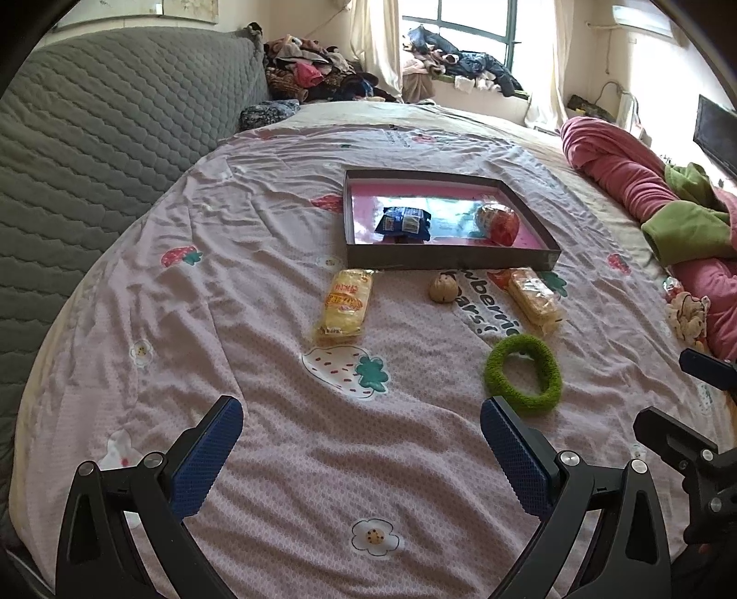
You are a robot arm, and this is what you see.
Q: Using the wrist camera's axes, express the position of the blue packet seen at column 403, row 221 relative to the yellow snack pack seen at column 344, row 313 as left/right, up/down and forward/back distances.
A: Right 6.8 centimetres, up 11.9 centimetres, forward 9.8 centimetres
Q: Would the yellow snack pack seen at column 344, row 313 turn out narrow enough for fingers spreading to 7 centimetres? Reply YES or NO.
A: YES
